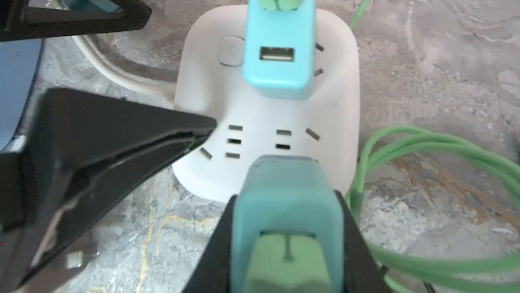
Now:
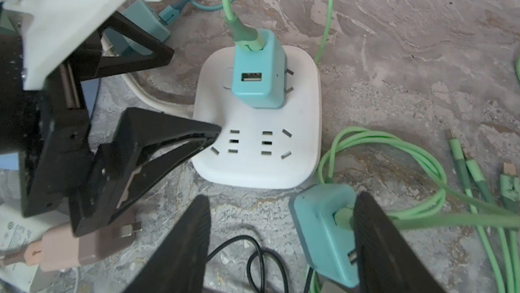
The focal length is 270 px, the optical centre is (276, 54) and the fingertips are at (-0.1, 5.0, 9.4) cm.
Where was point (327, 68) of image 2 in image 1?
[360, 44]
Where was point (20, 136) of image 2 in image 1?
out of view
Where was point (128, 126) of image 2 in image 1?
[47, 125]
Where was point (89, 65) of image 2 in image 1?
out of view
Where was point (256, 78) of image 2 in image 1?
[284, 54]
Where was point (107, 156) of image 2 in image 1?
[6, 181]
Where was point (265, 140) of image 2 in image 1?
[280, 143]
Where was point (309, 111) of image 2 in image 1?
[344, 105]
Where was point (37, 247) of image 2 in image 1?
out of view
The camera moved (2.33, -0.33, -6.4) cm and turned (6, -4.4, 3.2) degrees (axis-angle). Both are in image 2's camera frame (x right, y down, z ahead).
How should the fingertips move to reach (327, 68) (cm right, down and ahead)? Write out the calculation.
In image 1: (360, 44)
Lens distortion: small
With the camera's turn undone = (360, 44) rotated by (-6, 4.4, -3.2) degrees = (384, 67)
Shift in x = 384 - 327 = 57 px
Pixels from centre = 384 - 276 = 108 px
Depth = (focal length × move right - pixels from centre × move ahead) / shift = (270 × 2.33 - 108 × (-6.4)) / 57 = (629.1 - (-691.2)) / 57 = 1320.3 / 57 = 23.2 cm
Right of the camera = (x - centre x) × depth / focal length = (327 - 276) × 23.2 / 270 = 4.4 cm
Down from the camera = (y - centre y) × depth / focal length = (68 - 54) × 23.2 / 270 = 1.2 cm
From the fingertips = (right, down, depth) - fingertips = (4.4, 1.2, 23.2) - (-0.1, 5.0, 9.4) = (4.5, -3.8, 13.8) cm
If I closed now, would that point be between the fingertips? no
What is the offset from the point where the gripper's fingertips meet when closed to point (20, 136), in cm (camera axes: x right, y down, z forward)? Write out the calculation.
In image 1: out of view, so can't triangulate
Estimated depth ≈ 12.8 cm
Right of the camera ≈ -12.2 cm
Down from the camera ≈ 3.6 cm
From the fingertips = (right, down, depth) - fingertips = (-12.2, 3.6, 12.8) - (-0.1, 5.0, 9.4) = (-12.1, -1.4, 3.4) cm
If I closed now, would that point be between the fingertips? no
